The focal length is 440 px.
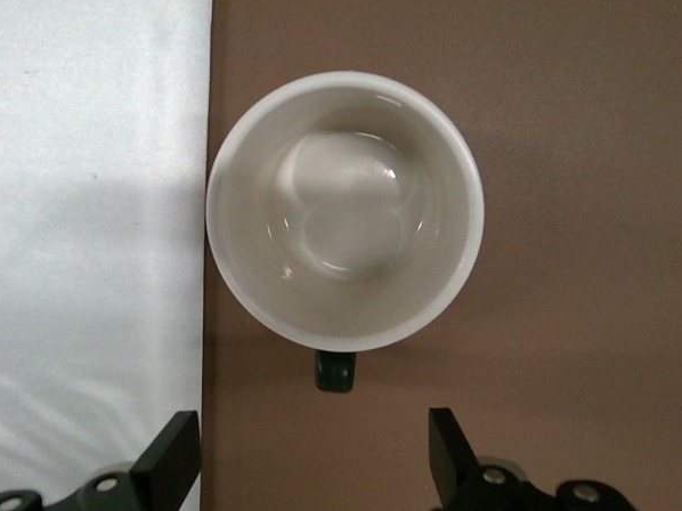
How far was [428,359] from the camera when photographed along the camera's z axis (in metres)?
0.247

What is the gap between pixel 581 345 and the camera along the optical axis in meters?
0.239

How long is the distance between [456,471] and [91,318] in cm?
22.7

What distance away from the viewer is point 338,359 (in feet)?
0.626

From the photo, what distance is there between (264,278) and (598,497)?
13.5 cm

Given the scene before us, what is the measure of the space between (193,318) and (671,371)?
0.267 meters

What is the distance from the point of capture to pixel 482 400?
249 mm

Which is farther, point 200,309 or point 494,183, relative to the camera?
point 200,309

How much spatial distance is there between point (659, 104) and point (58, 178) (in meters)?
0.315

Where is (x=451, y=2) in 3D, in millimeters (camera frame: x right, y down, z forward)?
(53, -122, 213)

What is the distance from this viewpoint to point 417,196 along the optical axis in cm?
22.5

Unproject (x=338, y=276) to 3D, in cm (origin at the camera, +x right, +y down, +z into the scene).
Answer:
(-0.2, 1.1, 23.7)

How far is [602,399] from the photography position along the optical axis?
243mm

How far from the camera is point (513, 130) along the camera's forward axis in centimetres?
22.1

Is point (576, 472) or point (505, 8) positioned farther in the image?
point (576, 472)

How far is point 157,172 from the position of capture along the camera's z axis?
238 mm

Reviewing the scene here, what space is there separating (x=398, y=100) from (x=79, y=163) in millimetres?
186

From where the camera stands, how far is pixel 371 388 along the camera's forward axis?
253 millimetres

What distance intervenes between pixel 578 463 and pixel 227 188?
0.248m

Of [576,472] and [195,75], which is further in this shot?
[576,472]

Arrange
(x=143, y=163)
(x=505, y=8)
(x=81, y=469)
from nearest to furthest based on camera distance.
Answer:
(x=505, y=8) < (x=143, y=163) < (x=81, y=469)

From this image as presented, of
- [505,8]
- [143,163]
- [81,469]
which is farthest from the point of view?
[81,469]

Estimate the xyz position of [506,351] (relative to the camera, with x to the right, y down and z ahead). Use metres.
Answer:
(0.092, 0.053, 0.243)
